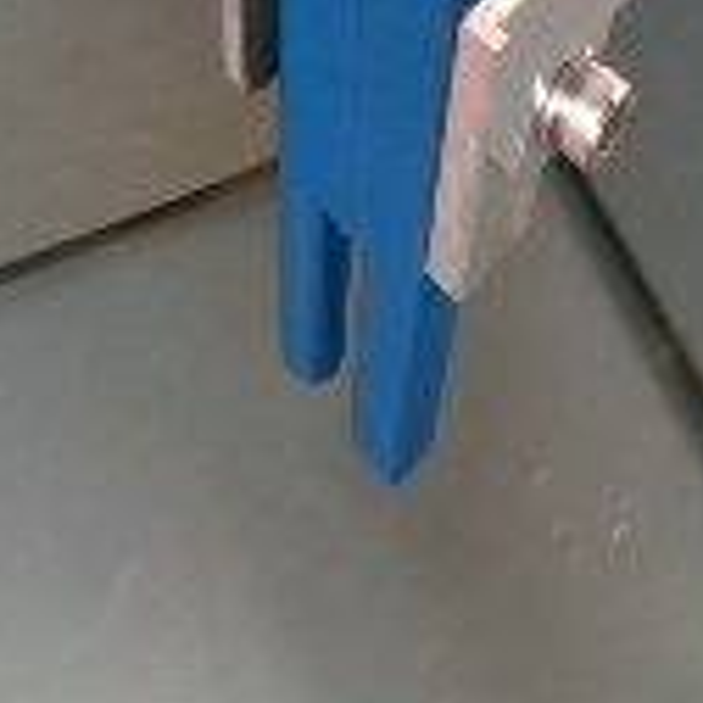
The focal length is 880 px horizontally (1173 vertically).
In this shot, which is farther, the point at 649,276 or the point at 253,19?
the point at 649,276

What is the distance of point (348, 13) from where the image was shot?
0.129 m

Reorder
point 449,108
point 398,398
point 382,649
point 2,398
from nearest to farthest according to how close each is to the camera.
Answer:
point 449,108 < point 398,398 < point 382,649 < point 2,398

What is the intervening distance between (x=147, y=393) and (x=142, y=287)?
1.21 inches

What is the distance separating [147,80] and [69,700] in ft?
0.473

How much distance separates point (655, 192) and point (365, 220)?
0.163 metres

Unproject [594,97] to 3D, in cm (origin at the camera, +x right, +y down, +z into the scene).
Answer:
(3.0, -2.4, 10.9)

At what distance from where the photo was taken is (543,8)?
0.107m

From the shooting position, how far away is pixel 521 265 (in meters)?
0.293

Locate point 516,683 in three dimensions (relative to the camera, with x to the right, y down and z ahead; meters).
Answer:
(0.043, 0.066, 0.236)

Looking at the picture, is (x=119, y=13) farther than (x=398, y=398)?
Yes

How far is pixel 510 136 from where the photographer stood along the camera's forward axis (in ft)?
0.375

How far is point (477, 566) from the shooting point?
0.249m

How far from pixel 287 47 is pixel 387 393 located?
0.055m

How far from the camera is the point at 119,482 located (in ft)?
0.835

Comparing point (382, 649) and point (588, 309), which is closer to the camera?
point (382, 649)

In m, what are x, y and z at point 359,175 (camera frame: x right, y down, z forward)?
(0.001, -0.022, 0.145)

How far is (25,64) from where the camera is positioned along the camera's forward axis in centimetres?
26.6

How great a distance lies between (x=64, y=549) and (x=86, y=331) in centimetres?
5.6

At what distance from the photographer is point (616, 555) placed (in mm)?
252

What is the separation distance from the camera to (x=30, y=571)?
0.242 meters

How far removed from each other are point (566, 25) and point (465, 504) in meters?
0.160

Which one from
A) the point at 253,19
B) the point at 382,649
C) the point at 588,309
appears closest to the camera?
the point at 253,19
